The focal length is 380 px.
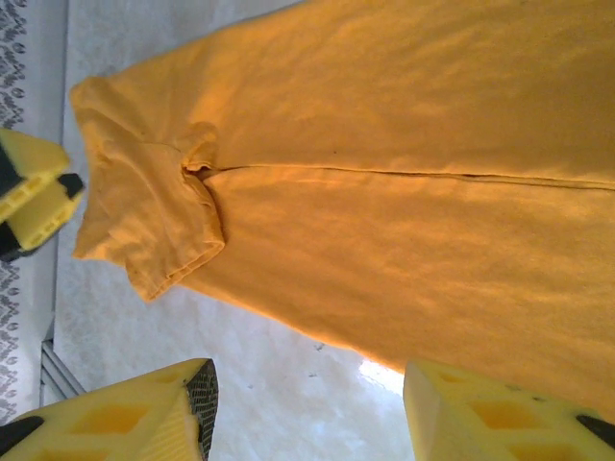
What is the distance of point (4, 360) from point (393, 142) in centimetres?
70.2

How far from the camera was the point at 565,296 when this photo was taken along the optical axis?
163 millimetres

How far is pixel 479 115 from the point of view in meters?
0.182

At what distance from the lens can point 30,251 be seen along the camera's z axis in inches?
10.88

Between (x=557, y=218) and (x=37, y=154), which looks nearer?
(x=557, y=218)

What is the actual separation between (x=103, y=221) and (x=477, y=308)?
15.64 inches

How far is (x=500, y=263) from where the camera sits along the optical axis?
179 mm

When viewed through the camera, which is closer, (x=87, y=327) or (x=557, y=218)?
(x=557, y=218)

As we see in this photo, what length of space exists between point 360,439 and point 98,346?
0.394m

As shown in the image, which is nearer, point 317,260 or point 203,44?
point 317,260

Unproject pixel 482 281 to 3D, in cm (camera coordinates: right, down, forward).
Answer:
(8.6, 2.3, 18.4)

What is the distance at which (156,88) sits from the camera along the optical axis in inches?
13.98

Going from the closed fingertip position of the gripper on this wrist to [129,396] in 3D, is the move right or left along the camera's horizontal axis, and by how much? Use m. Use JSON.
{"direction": "left", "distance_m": 0.035}

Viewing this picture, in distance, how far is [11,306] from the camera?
583 millimetres

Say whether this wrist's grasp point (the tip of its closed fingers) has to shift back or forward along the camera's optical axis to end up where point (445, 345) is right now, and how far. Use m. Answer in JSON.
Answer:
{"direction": "forward", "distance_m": 0.104}

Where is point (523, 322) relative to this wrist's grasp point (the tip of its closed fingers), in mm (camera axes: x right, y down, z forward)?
(99, 5, 81)

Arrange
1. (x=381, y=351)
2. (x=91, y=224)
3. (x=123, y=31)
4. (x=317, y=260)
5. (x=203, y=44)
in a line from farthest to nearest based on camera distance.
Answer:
(x=91, y=224) > (x=123, y=31) > (x=203, y=44) > (x=317, y=260) > (x=381, y=351)

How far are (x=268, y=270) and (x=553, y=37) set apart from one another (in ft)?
0.689

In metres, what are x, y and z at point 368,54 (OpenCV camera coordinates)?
(0.035, -0.105, 0.218)

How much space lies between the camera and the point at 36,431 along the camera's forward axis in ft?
0.197

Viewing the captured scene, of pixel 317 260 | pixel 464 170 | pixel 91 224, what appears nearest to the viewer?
pixel 464 170

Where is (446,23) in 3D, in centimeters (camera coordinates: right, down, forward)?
(7.0, -10.7, 19.0)

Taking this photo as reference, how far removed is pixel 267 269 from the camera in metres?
0.277

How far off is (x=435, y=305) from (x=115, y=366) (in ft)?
1.349

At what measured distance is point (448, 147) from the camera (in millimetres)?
192

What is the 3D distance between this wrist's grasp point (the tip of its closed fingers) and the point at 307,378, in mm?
179

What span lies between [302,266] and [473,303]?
111 mm
